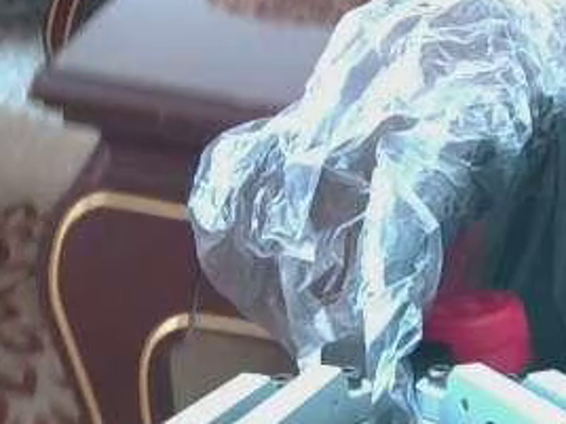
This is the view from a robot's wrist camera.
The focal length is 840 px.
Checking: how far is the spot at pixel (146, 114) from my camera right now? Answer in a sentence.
Relative to the camera, the spot at pixel (146, 114) sits at a depth of 0.539 meters.
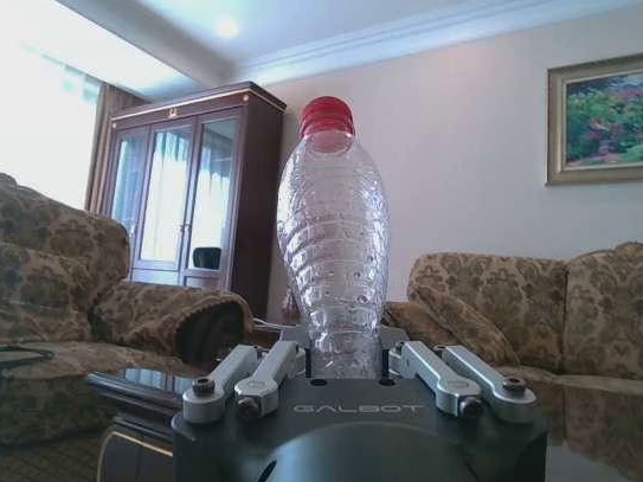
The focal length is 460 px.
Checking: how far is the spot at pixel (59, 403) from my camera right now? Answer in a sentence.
Relative to the camera, the spot at pixel (59, 403) sits at a depth of 1.125 meters.
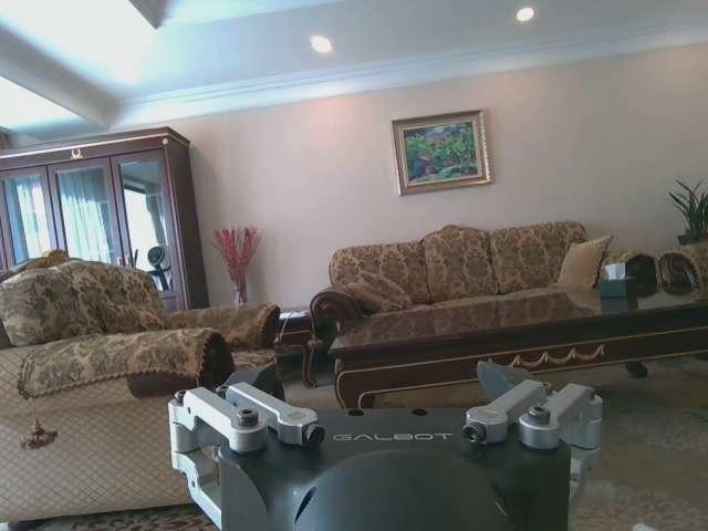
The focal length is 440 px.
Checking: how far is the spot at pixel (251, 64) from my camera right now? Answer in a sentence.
Relative to the camera, the spot at pixel (251, 64) sits at a depth of 3.464 meters.
